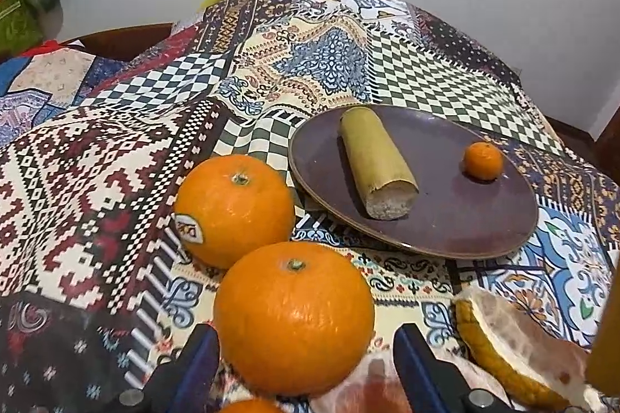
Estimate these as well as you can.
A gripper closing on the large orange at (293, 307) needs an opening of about 6.2 centimeters.
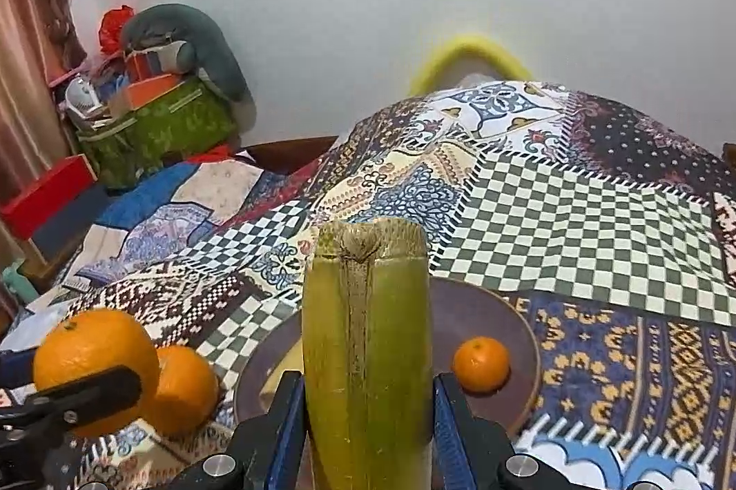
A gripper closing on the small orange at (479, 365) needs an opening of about 3.3 centimeters.
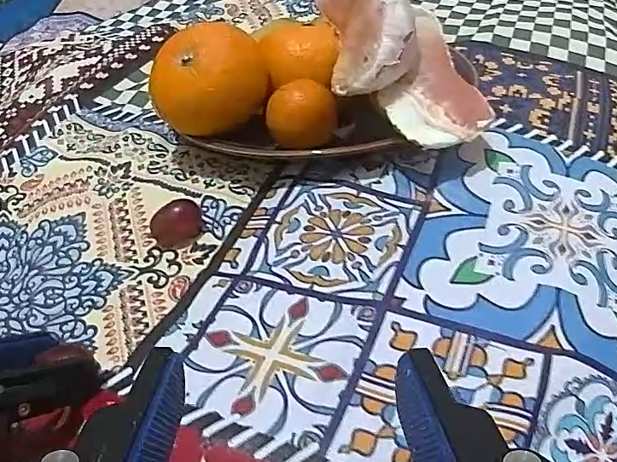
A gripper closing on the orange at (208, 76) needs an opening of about 6.1 centimeters.
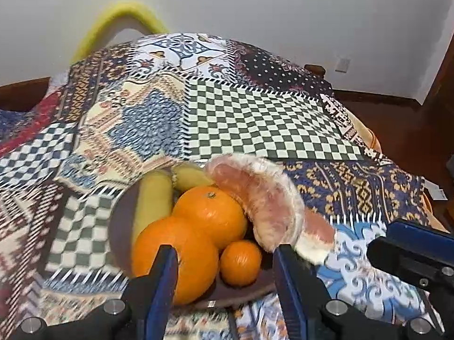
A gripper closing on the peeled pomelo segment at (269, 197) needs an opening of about 4.5 centimeters.
